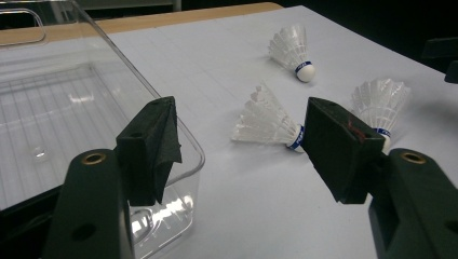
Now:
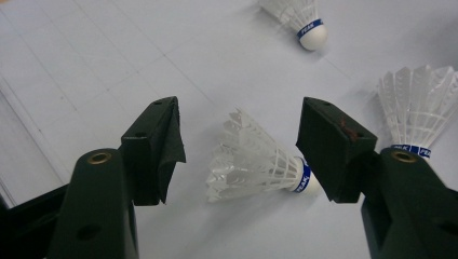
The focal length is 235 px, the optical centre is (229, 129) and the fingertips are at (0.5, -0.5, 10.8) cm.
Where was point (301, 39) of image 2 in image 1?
[298, 73]
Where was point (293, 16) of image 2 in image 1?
[292, 59]
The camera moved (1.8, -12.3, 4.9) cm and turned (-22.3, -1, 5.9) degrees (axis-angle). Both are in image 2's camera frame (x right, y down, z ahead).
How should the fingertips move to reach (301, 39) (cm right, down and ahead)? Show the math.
Match in image 1: (298, 73)
Lens distortion: small
With the camera's turn undone = (298, 73) rotated by (22.3, 1, -5.9) degrees = (304, -50)
Shift in y = -50 − 39 = -89 px
Pixels from centre = -50 − 129 = -179 px
Depth = (focal length × move down − pixels from centre × move ahead) / shift = (235 × (-12.3) − (-179) × 4.9) / (-89) = (-2890.5 − (-877.1)) / (-89) = -2013.4 / (-89) = 22.6 cm
Right of the camera ≈ 7.0 cm
Down from the camera ≈ -8.8 cm
From the fingertips = (right, down, depth) − fingertips = (7.0, -8.8, 22.6) − (0.5, -0.5, 10.8) = (6.5, -8.3, 11.8) cm
Would the fingertips close on that exact spot? no
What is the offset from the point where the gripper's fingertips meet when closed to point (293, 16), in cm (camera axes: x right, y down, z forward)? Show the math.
Match in image 1: (292, 59)
Lens distortion: small
With the camera's turn undone = (292, 59) rotated by (22.3, 1, -5.9) degrees = (297, -70)
Shift in y = -70 − 16 = -86 px
Pixels from centre = -70 − 129 = -199 px
Depth = (focal length × move down − pixels from centre × move ahead) / shift = (235 × (-12.3) − (-199) × 4.9) / (-86) = (-2890.5 − (-975.1)) / (-86) = -1915.4 / (-86) = 22.3 cm
Right of the camera = (x − centre x) × depth / focal length = (293 − 229) × 22.3 / 235 = 6.1 cm
Down from the camera = (y − centre y) × depth / focal length = (16 − 129) × 22.3 / 235 = -10.7 cm
From the fingertips = (right, down, depth) − fingertips = (6.1, -10.7, 22.3) − (0.5, -0.5, 10.8) = (5.6, -10.2, 11.5) cm
Would the fingertips close on that exact spot? no
